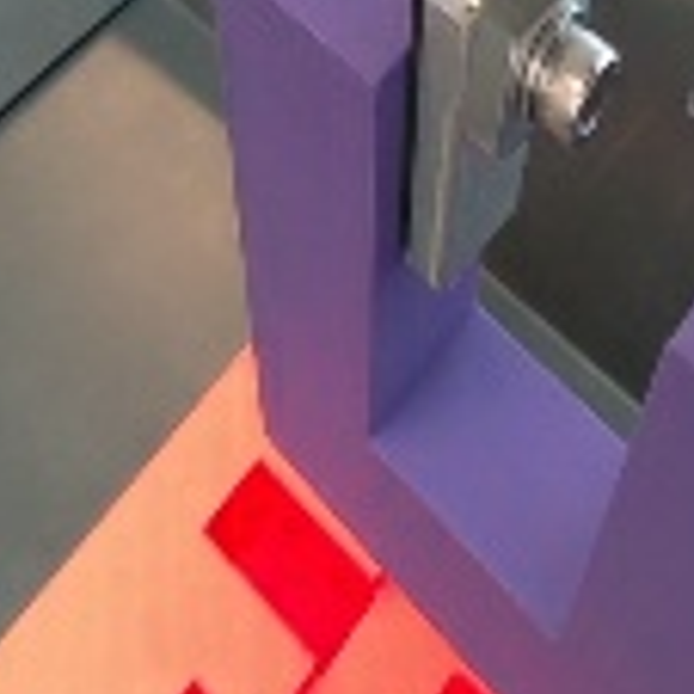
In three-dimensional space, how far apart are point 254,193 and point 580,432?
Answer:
roughly 6.8 centimetres
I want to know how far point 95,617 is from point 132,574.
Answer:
roughly 1.9 centimetres
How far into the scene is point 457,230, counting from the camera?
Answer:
roughly 13.7 centimetres
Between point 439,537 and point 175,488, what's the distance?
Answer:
roughly 23.6 centimetres
